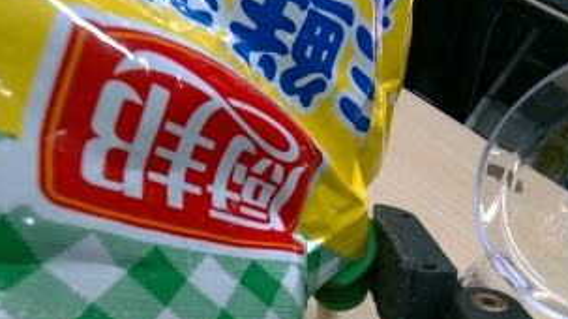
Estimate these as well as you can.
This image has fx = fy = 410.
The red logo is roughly 1.0 in across.
